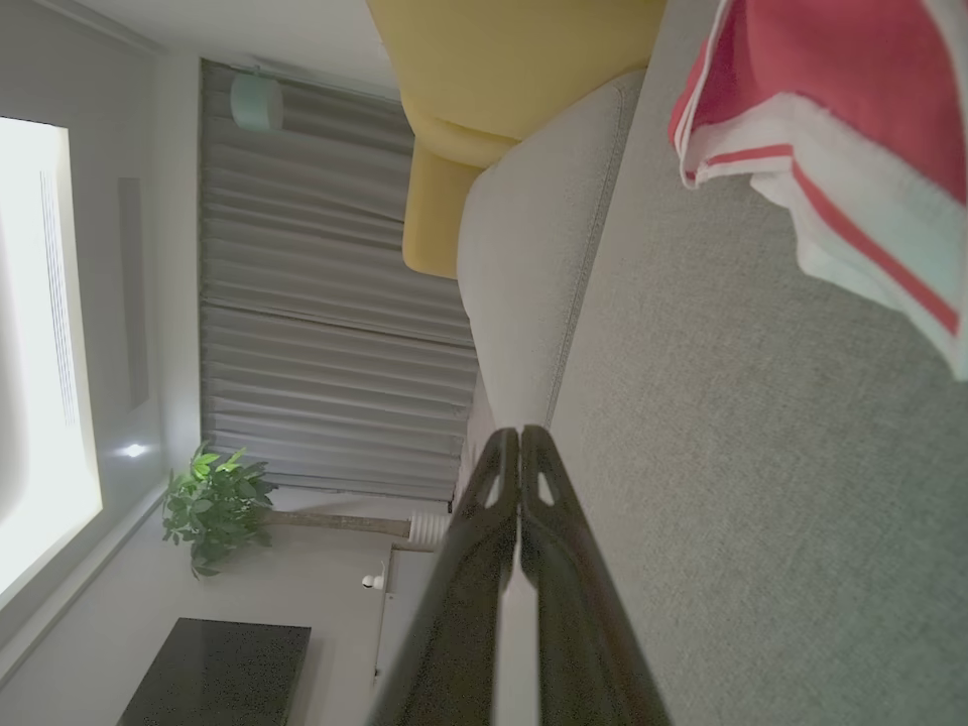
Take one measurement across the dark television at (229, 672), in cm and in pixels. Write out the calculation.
Actual size ~ 73.0 cm
Edges: (147, 672), (298, 672)
Size in the image = 298 - 147 = 151 px
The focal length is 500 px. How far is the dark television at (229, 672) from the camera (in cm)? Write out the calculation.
Depth = focal length * actual size / size in the image = 500 * 73.0 / 151 = 241.7 cm
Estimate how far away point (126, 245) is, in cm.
307.9
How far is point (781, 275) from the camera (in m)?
0.176
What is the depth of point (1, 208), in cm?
217.4
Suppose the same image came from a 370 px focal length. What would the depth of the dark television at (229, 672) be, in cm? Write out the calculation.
Depth = focal length * actual size / size in the image = 370 * 73.0 / 151 = 178.9 cm
